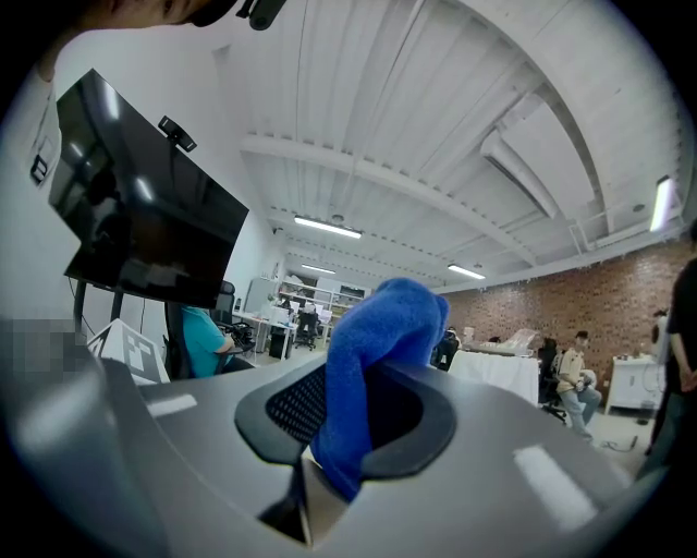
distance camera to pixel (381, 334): 8 cm
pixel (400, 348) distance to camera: 9 cm
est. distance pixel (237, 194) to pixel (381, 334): 274 cm
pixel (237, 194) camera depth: 196 cm
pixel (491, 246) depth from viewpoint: 273 cm
